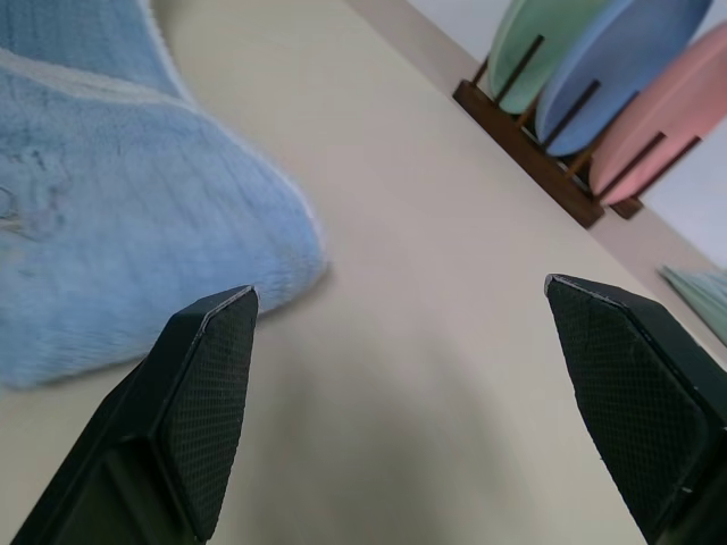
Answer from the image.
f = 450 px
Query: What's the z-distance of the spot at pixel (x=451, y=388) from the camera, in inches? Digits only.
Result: 7.8
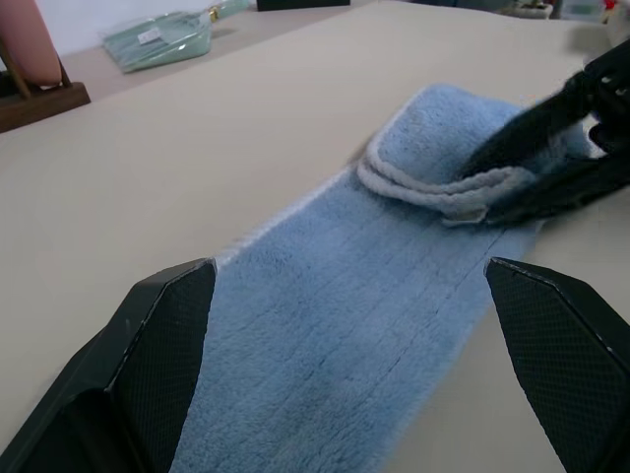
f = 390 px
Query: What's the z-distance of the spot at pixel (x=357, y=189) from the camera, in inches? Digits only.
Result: 9.5
